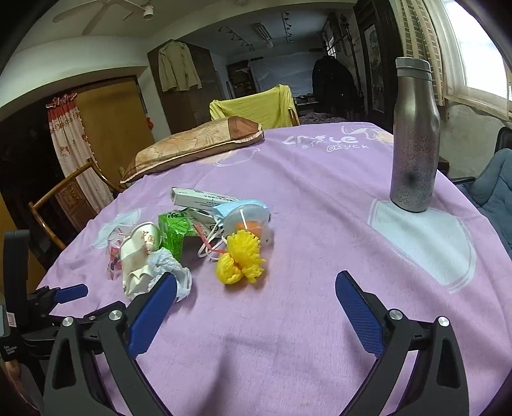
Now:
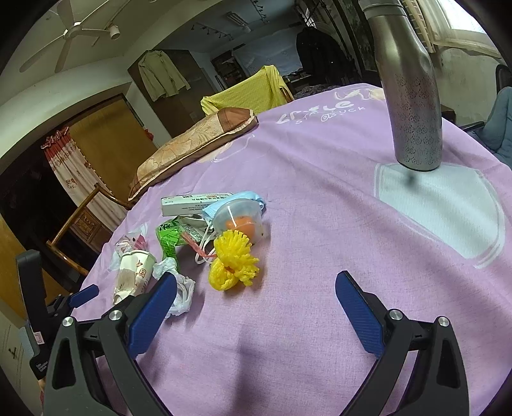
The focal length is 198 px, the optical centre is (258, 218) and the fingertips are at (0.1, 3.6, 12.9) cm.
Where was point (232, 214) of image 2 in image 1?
[244, 217]
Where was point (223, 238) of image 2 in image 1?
[237, 236]
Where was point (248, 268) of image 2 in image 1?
[256, 267]
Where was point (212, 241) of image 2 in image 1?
[217, 238]
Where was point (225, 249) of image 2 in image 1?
[239, 246]
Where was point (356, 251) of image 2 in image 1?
[350, 266]
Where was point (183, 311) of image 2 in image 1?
[180, 300]
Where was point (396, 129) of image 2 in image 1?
[396, 173]
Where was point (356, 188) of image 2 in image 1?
[354, 215]
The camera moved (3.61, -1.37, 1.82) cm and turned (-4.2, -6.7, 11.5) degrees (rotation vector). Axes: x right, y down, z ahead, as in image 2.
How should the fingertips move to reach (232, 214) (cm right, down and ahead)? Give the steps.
Same point in image 1: (244, 217)
Lens distortion: small
Without the rotation = (244, 217) rotated by (4.2, 6.7, -11.5) degrees = (266, 203)
Parallax in x = 266 − 232 = 34 px
Pixels from centre = 266 − 258 = 8 px
Depth = (focal length × move right − pixels from centre × move ahead) / parallax = (198 × 3.61 − 8 × 1.82) / 34 = (714.78 − 14.56) / 34 = 700.22 / 34 = 20.6 cm
Right of the camera = (x − centre x) × depth / focal length = (232 − 258) × 20.6 / 198 = -2.7 cm
Down from the camera = (y − centre y) × depth / focal length = (214 − 218) × 20.6 / 198 = -0.4 cm
From the fingertips = (right, down, depth) − fingertips = (-2.7, -0.4, 20.6) − (0.1, 3.6, 12.9) = (-2.8, -4.0, 7.7) cm
Between the fingers? no
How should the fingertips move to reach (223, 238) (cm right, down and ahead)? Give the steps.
Same point in image 1: (237, 236)
Lens distortion: small
Without the rotation = (237, 236) rotated by (4.2, 6.7, -11.5) degrees = (263, 223)
Parallax in x = 263 − 223 = 40 px
Pixels from centre = 263 − 258 = 5 px
Depth = (focal length × move right − pixels from centre × move ahead) / parallax = (198 × 3.61 − 5 × 1.82) / 40 = (714.78 − 9.1) / 40 = 705.68 / 40 = 17.6 cm
Right of the camera = (x − centre x) × depth / focal length = (223 − 258) × 17.6 / 198 = -3.1 cm
Down from the camera = (y − centre y) × depth / focal length = (238 − 218) × 17.6 / 198 = 1.8 cm
From the fingertips = (right, down, depth) − fingertips = (-3.1, 1.8, 17.6) − (0.1, 3.6, 12.9) = (-3.2, -1.8, 4.7) cm
Between the fingers? no
